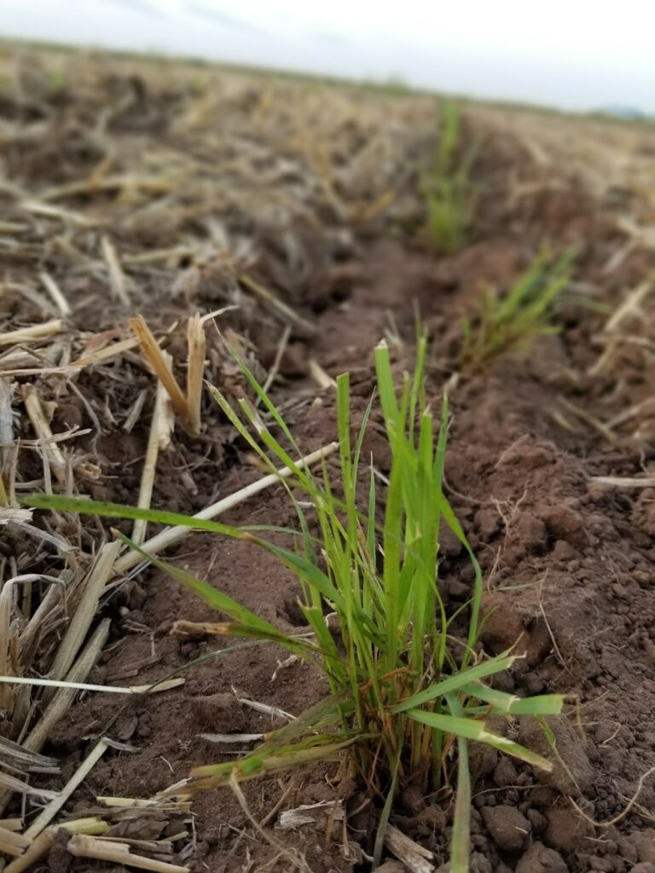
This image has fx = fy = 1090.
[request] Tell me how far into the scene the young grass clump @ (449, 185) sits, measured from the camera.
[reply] ~145.8 centimeters
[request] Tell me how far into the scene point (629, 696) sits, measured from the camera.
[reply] ~70.6 centimeters
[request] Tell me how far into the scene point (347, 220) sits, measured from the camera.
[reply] ~135.8 centimeters
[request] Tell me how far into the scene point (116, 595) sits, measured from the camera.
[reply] ~74.8 centimeters
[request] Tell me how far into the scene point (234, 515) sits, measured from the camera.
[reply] ~79.2 centimeters
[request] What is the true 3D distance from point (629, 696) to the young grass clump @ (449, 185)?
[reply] ~90.6 centimeters
